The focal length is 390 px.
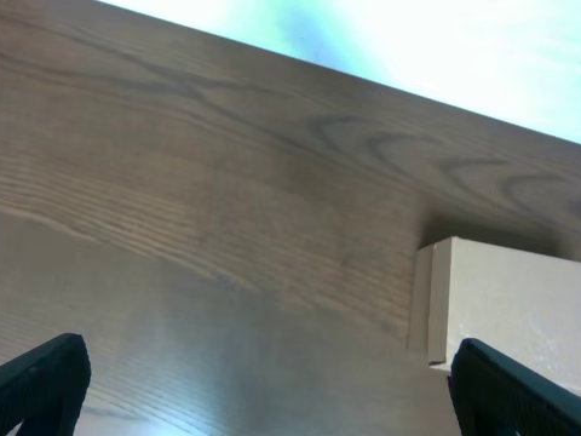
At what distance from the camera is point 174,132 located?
55.8 cm

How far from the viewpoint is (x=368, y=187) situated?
1.863 ft

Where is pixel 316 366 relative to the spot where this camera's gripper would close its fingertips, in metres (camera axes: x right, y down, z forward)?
(0.038, 0.152, 0.399)

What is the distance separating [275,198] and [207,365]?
0.771ft

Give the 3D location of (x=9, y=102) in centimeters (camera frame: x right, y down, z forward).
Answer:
(-40.8, -16.8, 54.2)

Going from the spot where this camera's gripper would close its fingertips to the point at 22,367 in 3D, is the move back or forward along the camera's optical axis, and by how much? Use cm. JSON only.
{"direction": "back", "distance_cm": 2.4}

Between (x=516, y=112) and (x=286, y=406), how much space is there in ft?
1.743

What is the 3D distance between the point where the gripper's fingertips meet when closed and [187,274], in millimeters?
433

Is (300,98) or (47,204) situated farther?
(300,98)

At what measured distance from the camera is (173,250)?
1.683 feet

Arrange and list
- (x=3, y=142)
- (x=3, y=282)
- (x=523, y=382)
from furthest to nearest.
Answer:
(x=3, y=142) → (x=3, y=282) → (x=523, y=382)

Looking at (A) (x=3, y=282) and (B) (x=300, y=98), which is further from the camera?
(B) (x=300, y=98)

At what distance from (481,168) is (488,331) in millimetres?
267

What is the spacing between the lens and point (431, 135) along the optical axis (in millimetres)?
601

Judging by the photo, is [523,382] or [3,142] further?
[3,142]

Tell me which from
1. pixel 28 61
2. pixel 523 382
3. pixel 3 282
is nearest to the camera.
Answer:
pixel 523 382

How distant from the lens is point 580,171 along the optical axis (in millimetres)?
605

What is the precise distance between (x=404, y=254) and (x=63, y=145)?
49.9 centimetres

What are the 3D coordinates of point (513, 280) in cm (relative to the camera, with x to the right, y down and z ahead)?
(24.2, 6.8, 43.9)

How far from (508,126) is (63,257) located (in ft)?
2.189

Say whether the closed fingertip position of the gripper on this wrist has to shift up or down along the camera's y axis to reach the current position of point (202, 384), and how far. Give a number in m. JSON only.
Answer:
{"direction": "down", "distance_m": 0.170}

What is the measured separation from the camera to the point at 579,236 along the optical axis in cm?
57.7

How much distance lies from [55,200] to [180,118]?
207 mm

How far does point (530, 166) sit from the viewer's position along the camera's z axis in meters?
0.599

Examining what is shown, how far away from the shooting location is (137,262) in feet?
1.652

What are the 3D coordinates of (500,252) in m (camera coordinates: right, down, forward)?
(0.232, 0.038, 0.447)

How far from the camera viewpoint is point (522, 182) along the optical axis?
0.592m
